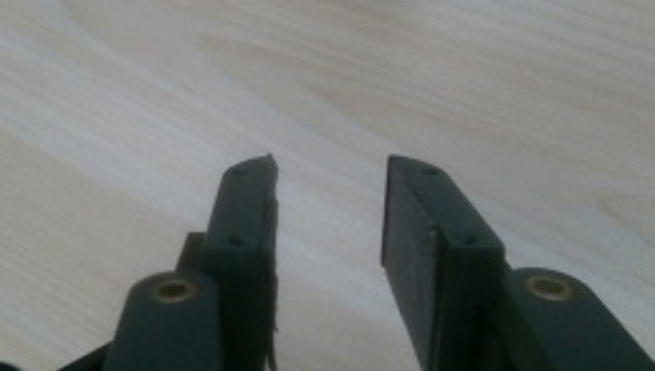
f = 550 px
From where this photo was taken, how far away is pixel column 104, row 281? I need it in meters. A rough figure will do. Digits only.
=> 0.17
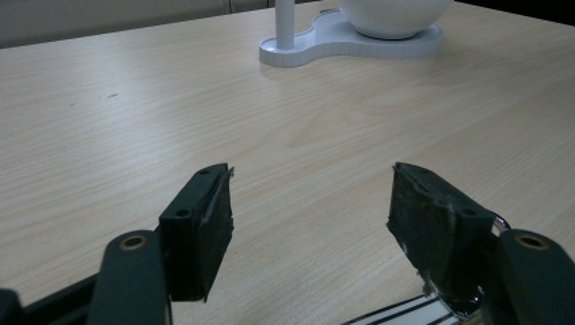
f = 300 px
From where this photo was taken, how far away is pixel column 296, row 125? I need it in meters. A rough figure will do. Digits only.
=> 0.23
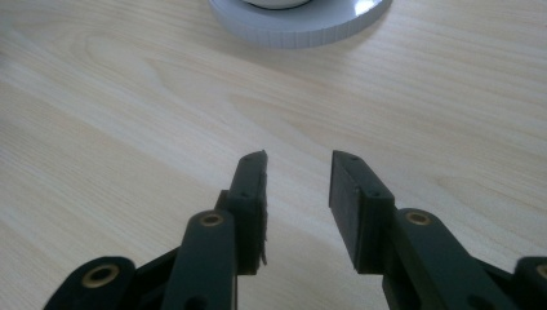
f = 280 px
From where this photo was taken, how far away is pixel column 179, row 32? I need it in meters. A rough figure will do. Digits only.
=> 0.24
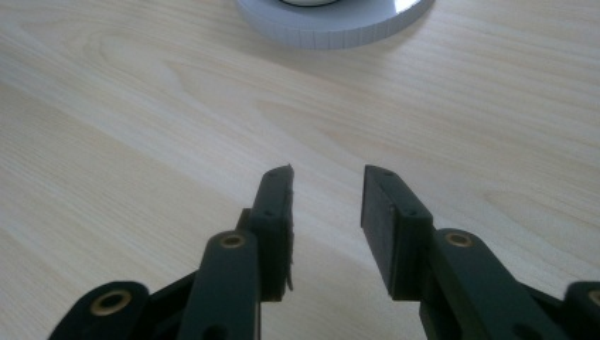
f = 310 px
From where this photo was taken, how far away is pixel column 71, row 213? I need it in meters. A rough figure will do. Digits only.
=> 0.19
